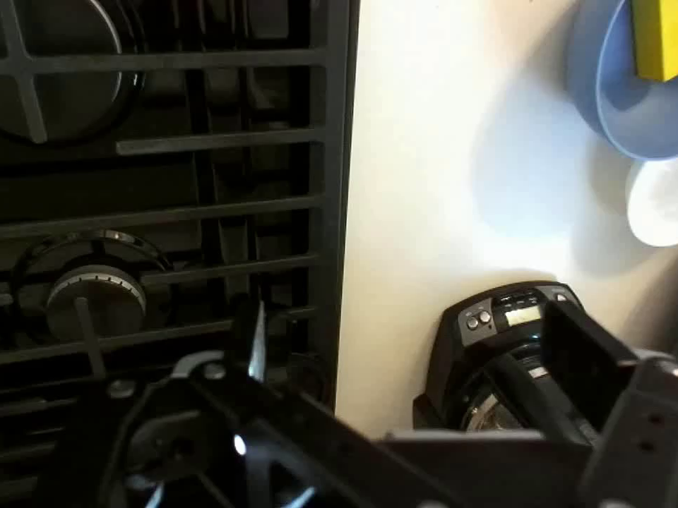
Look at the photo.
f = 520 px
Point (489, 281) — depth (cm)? About 53.4 centimeters.
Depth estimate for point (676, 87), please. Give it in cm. About 46.1 centimeters.
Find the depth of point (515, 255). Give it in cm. About 52.6 centimeters.
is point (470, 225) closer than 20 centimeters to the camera No.
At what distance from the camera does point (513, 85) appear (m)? About 0.436 meters.
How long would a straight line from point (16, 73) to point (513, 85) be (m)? About 0.362 meters.
